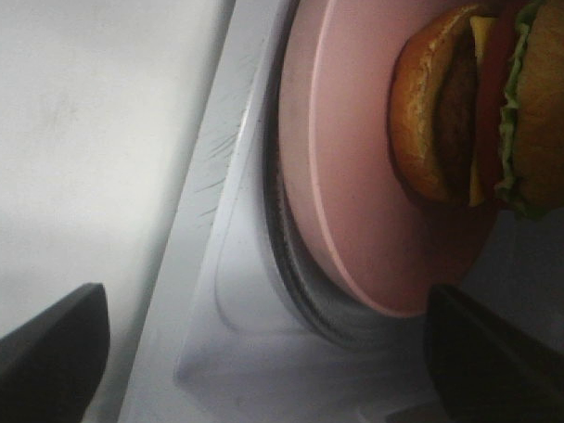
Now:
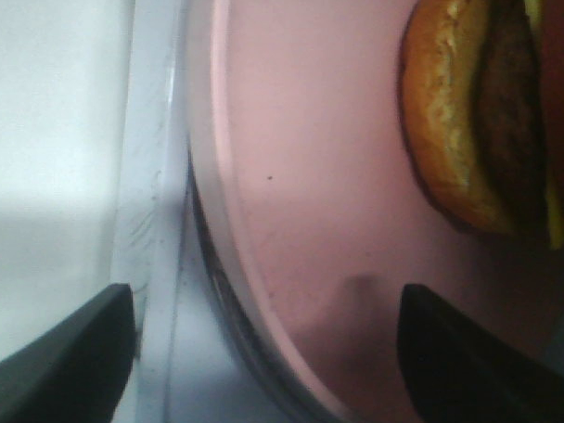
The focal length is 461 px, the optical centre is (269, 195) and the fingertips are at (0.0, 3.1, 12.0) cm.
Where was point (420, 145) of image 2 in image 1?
[398, 129]
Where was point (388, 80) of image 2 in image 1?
[384, 85]
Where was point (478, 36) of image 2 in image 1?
[444, 65]
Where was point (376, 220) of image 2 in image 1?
[361, 175]
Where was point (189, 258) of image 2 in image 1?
[247, 172]
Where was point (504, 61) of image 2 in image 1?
[458, 82]
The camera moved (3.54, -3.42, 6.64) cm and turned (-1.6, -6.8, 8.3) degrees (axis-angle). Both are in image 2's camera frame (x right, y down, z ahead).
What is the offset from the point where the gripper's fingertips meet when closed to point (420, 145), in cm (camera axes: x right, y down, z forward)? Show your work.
In image 1: (398, 129)
Lens distortion: small
Corrected for the turn = (398, 129) rotated by (1.6, 6.8, -8.3) degrees = (447, 90)
Disparity in y = 90 - 145 = -55 px
Pixels from centre = 90 - 195 = -105 px
Depth = (focal length · move down - pixels from centre · move ahead) / disparity = (461 · (-3.42) - (-105) · 6.64) / (-55) = (-1576.62 - (-697.2)) / (-55) = -879.42 / (-55) = 16.0 cm
Right of the camera = (x - centre x) · depth / focal length = (420 - 269) · 16.0 / 461 = 5.2 cm
Down from the camera = (y - centre y) · depth / focal length = (145 - 195) · 16.0 / 461 = -1.7 cm
Offset = (right, down, depth) - fingertips = (5.2, -1.7, 16.0) - (0.0, 3.1, 12.0) = (5.2, -4.8, 4.0) cm
Between the fingers? no
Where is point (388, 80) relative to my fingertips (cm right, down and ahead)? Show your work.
In image 1: (384, 85)
Lens distortion: small
Corrected for the turn = (384, 85) rotated by (1.6, 6.8, -8.3) degrees = (426, 47)
Disparity in x = 426 - 388 = 38 px
Pixels from centre = 426 - 269 = 157 px
Depth = (focal length · move right - pixels from centre · move ahead) / disparity = (461 · 3.54 - 157 · 6.64) / 38 = (1631.94 - 1042.48) / 38 = 589.46 / 38 = 15.5 cm
Right of the camera = (x - centre x) · depth / focal length = (388 - 269) · 15.5 / 461 = 4.0 cm
Down from the camera = (y - centre y) · depth / focal length = (80 - 195) · 15.5 / 461 = -3.9 cm
Offset = (right, down, depth) - fingertips = (4.0, -3.9, 15.5) - (0.0, 3.1, 12.0) = (4.0, -7.0, 3.5) cm
Between the fingers? no
